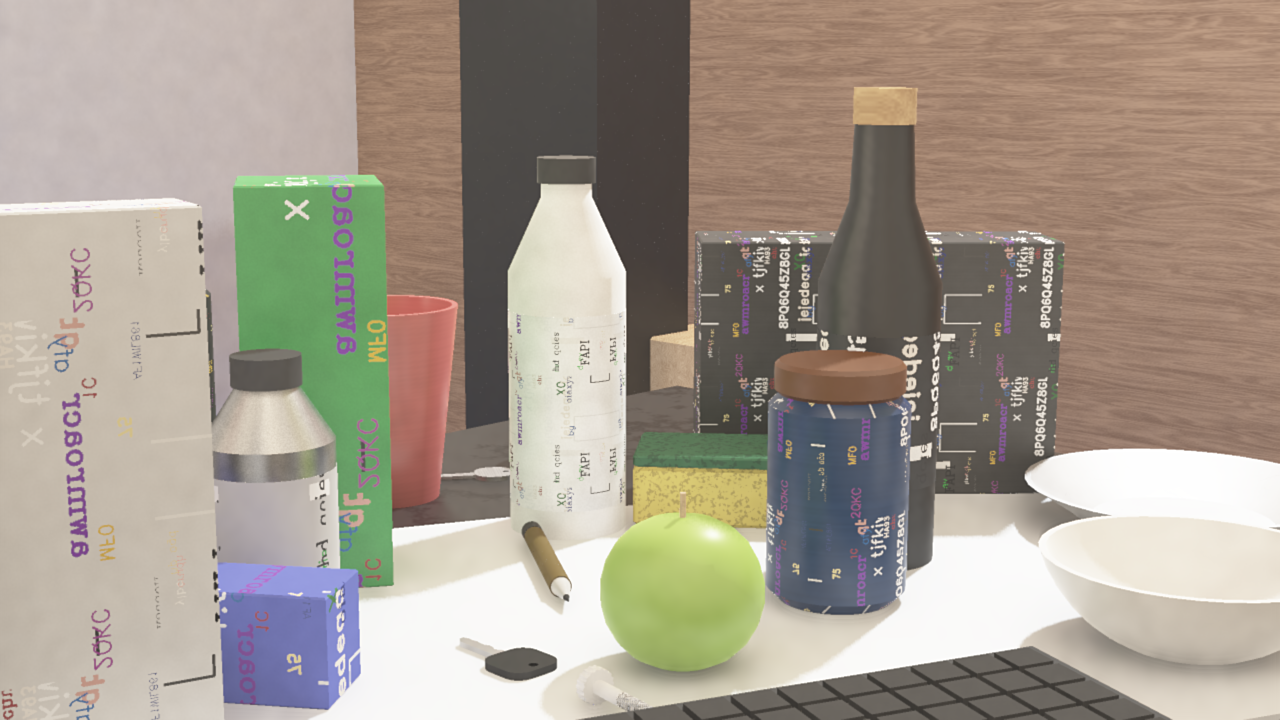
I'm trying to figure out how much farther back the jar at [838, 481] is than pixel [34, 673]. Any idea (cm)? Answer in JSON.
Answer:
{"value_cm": 16.3}
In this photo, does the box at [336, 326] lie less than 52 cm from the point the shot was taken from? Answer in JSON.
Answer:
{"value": false}
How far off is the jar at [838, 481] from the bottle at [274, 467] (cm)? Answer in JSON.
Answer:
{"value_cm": 24.0}
